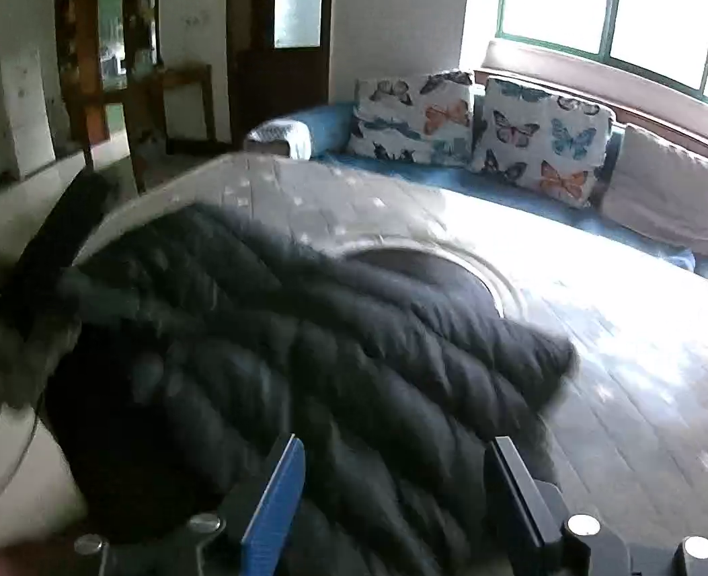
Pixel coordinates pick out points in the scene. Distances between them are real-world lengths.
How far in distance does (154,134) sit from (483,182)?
248.3cm

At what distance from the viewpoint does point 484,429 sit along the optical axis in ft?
0.782

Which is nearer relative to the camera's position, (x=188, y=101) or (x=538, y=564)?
(x=538, y=564)

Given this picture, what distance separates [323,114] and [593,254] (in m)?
1.614

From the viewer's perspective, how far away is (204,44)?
234.8cm

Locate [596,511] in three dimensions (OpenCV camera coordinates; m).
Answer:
(0.191, 0.174, 0.250)

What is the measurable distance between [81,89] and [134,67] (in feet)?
2.262

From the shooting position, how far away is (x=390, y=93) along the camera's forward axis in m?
1.923

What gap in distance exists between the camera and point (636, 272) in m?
0.542

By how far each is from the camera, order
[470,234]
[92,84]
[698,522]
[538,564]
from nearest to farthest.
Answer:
[538,564], [698,522], [470,234], [92,84]

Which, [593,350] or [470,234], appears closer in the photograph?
[593,350]

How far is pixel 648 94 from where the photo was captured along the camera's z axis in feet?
5.654

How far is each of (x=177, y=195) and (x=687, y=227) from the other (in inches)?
74.85

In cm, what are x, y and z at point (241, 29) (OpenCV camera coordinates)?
(-78.0, -173.3, 228.2)

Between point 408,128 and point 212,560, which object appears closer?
point 212,560

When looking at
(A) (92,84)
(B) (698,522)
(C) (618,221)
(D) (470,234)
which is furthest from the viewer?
(A) (92,84)

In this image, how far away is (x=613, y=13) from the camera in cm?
176.7

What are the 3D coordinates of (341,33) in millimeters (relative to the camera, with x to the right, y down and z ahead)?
(-105, -1470, 2047)

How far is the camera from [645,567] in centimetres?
5.0

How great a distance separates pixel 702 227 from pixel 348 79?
200.3cm

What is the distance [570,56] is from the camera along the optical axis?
1906 mm

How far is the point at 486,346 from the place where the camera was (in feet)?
0.894

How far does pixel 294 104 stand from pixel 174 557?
277.9 centimetres
